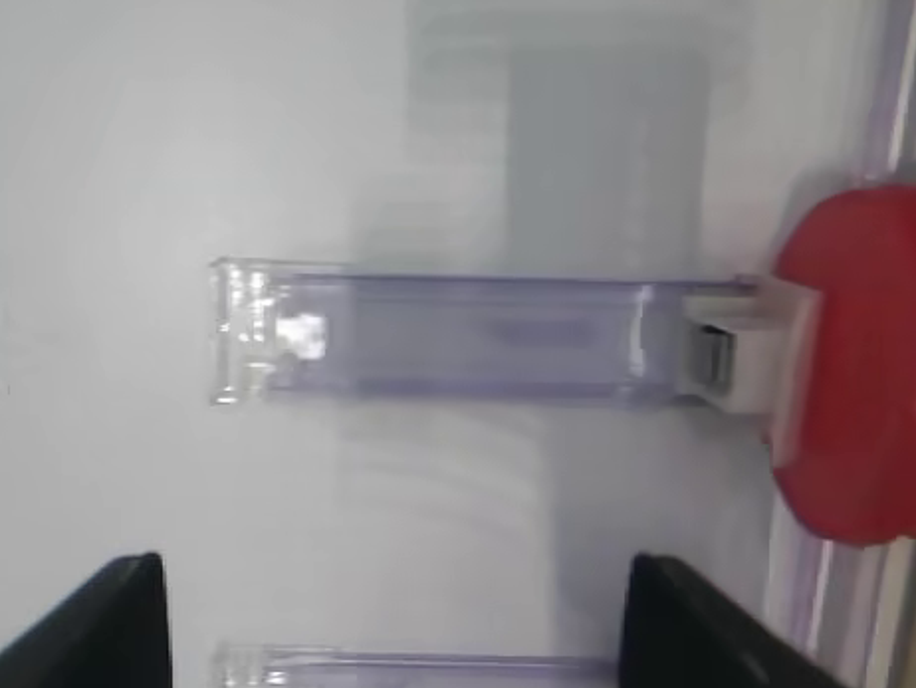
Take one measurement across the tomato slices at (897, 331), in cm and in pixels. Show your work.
Physical size ≈ 7.2 cm
Edges: (897, 185), (897, 538)
Size in pixels = 538 - 185 = 353 px
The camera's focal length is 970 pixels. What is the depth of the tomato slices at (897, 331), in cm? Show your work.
Depth = focal length × physical size / size in pixels = 970 × 7.2 / 353 = 19.8 cm
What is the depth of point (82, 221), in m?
0.258
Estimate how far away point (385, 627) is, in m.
0.286
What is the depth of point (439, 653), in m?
0.288
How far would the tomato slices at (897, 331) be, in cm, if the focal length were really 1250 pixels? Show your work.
Depth = focal length × physical size / size in pixels = 1250 × 7.2 / 353 = 25.5 cm
